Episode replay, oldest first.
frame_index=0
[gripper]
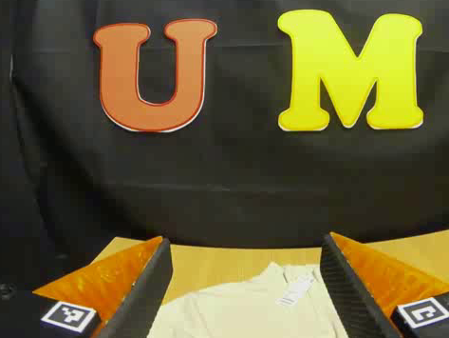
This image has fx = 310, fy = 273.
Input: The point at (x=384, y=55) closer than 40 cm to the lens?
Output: No.
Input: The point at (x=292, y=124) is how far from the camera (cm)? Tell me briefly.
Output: The camera is 63.6 cm from the point at (x=292, y=124).
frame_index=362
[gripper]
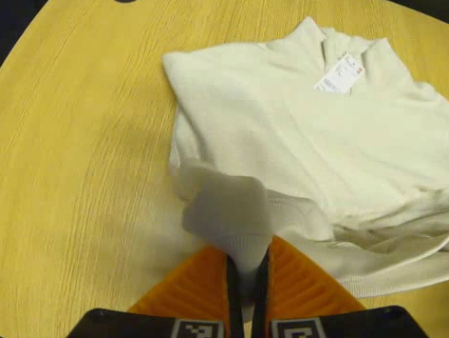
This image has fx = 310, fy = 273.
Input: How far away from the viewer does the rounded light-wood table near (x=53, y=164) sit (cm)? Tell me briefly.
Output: Depth: 32.6 cm.
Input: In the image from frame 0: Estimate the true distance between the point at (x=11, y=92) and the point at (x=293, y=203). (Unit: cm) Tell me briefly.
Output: 81.8 cm or so.
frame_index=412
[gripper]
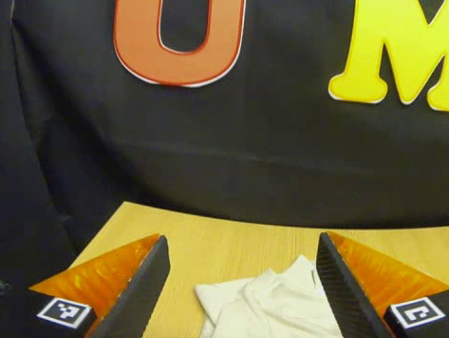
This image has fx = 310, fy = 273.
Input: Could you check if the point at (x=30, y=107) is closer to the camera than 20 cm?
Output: No.
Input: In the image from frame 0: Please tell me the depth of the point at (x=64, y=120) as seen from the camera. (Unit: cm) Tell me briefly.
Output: Close to 69.1 cm.
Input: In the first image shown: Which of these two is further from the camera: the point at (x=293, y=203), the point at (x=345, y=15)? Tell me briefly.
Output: The point at (x=293, y=203) sits farther back.
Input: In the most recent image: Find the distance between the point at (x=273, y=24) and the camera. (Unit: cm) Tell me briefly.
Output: Looks like 28.7 cm.
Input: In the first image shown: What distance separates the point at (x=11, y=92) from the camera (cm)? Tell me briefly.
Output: The point at (x=11, y=92) sits about 67.4 cm away.
